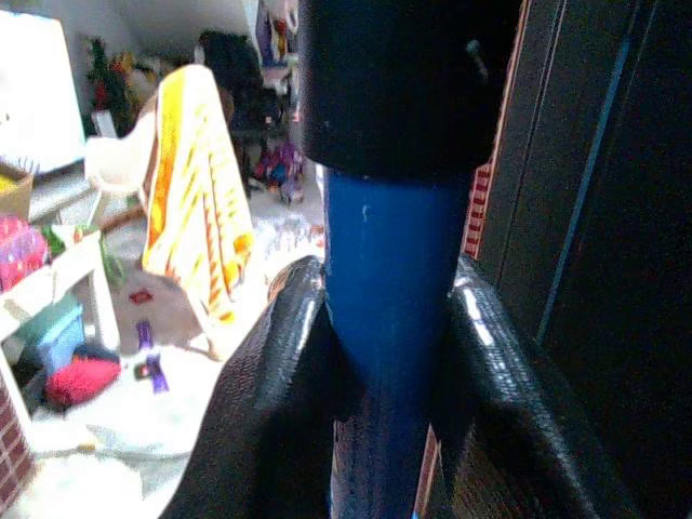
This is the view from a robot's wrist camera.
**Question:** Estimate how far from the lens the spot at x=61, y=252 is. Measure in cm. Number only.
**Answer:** 111.4

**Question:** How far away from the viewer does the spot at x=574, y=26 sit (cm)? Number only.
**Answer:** 49.6

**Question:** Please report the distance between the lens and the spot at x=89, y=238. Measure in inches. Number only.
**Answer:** 47.7

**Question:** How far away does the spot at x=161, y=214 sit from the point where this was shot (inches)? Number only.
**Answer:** 49.6

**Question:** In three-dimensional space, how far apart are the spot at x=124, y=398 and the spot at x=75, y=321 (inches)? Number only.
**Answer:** 11.5

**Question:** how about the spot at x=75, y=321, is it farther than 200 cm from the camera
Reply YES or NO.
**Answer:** NO.

